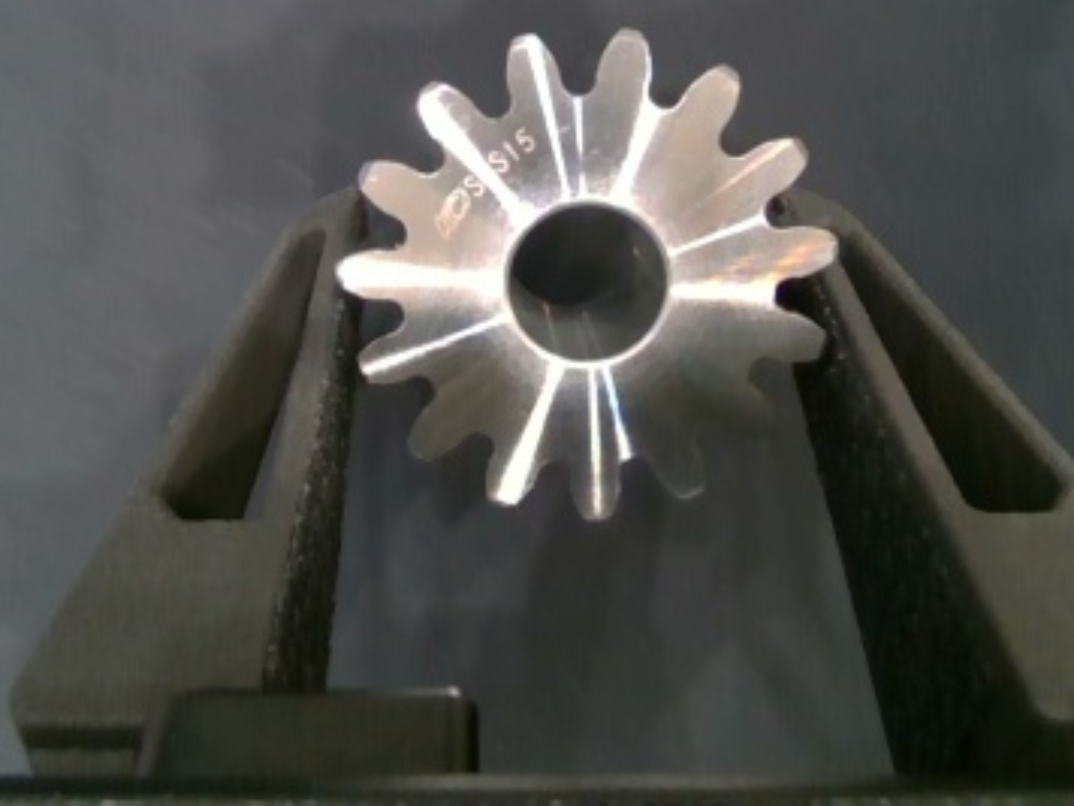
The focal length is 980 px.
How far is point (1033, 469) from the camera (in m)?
0.08
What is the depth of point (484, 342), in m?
0.10
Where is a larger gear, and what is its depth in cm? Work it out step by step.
Position in the image: (613, 336)
Edge pixels: (419, 455), (739, 85)
Apparent size = √((739 - 419)² + (455 - 85)²) = 489 px
True size ≈ 4.8 cm
Depth = focal length · true size / apparent size = 980 · 4.8 / 489 = 9.6 cm
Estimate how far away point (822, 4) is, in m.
0.15
